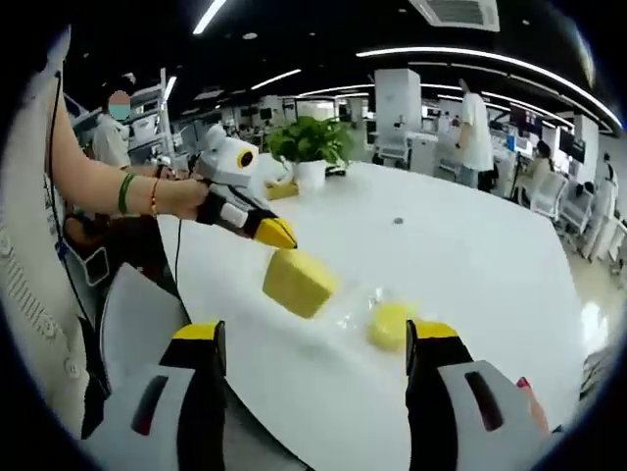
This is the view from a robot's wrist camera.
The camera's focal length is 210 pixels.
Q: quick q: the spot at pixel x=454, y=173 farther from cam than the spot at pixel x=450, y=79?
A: no
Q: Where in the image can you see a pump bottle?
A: not visible
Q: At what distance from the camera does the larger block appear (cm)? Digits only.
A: 24.3
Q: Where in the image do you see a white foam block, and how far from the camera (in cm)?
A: not in view
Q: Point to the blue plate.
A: blue plate not found
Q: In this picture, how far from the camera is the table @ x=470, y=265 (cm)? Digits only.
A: 39.9
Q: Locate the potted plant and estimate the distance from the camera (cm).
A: x=310, y=146, 78.2 centimeters
